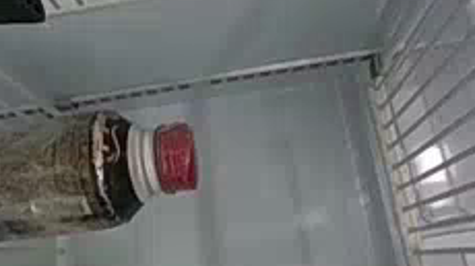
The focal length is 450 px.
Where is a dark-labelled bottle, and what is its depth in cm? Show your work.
Location: (65, 178)
Edges: (61, 117), (78, 231)
Apparent span = sqrt((78 - 61)^2 + (231 - 117)^2) = 115 px
True span: about 6.1 cm
Distance = focal length * true span / apparent span = 450 * 6.1 / 115 = 23.9 cm
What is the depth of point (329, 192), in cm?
38.5
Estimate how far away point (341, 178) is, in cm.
38.6
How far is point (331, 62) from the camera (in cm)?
37.6
